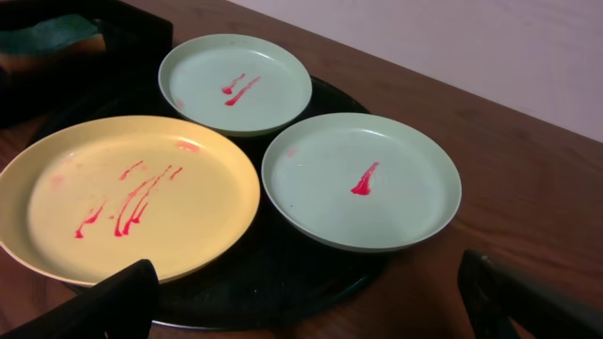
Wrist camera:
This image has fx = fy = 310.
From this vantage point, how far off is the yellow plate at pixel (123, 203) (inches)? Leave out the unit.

9.9

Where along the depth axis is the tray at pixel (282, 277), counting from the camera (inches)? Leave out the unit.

9.4

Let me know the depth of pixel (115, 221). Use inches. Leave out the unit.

9.4

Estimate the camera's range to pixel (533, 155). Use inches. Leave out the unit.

17.1

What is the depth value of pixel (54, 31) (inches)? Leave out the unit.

15.0

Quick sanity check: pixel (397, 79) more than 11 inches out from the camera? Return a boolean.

true

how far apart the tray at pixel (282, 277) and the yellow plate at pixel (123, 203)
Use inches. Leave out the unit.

5.6

